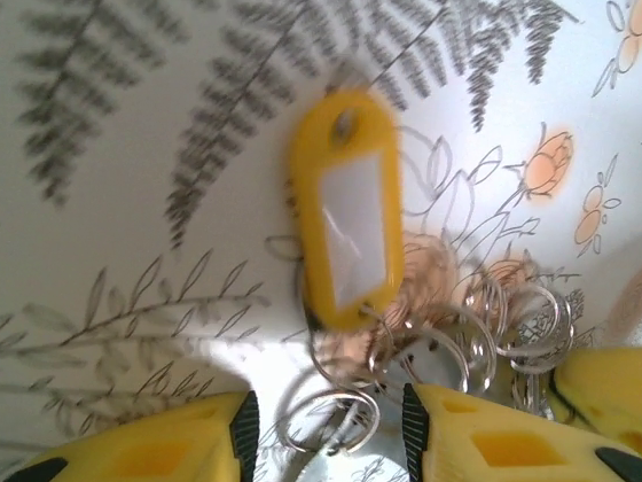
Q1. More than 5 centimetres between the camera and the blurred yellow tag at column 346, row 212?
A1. Yep.

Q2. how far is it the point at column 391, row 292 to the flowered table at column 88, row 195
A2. Approximately 6.3 centimetres.

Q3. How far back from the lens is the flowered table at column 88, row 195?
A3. Approximately 6.1 centimetres.

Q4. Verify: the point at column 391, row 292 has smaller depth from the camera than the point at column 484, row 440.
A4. Nope.

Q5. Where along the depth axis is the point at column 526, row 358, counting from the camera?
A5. Approximately 15.3 centimetres.

